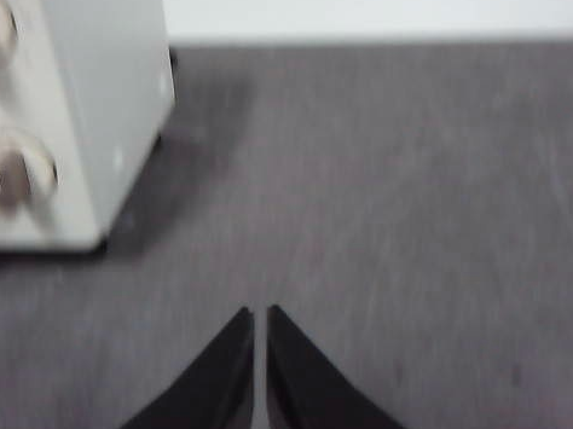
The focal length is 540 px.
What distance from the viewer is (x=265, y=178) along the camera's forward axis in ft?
1.326

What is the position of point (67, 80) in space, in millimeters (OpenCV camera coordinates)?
(-99, -61, 240)

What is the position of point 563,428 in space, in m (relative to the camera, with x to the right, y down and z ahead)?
(0.115, 0.089, 0.238)

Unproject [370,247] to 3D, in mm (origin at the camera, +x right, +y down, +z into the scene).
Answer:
(51, 20, 337)

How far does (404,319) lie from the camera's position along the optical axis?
0.288 meters

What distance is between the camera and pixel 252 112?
0.498 metres

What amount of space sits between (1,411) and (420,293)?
8.40 inches

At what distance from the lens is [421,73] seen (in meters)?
0.577

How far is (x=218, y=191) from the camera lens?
15.28 inches

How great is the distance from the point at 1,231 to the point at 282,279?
15.4 centimetres

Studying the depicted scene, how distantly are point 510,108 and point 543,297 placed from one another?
0.253 meters

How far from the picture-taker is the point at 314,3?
0.659m

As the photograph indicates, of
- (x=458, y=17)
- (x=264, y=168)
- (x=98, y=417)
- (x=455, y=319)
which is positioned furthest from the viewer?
(x=458, y=17)

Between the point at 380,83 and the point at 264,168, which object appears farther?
the point at 380,83

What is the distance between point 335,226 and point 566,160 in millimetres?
199

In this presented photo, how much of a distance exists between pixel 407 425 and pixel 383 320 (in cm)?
6.0

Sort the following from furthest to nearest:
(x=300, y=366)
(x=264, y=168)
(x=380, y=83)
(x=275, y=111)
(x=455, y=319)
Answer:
(x=380, y=83)
(x=275, y=111)
(x=264, y=168)
(x=455, y=319)
(x=300, y=366)

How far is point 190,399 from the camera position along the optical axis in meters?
0.082

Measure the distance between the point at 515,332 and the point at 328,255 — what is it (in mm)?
107

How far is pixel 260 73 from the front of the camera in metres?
0.585

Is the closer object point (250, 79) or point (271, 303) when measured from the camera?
point (271, 303)

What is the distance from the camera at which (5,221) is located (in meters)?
0.280

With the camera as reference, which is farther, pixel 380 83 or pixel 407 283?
pixel 380 83
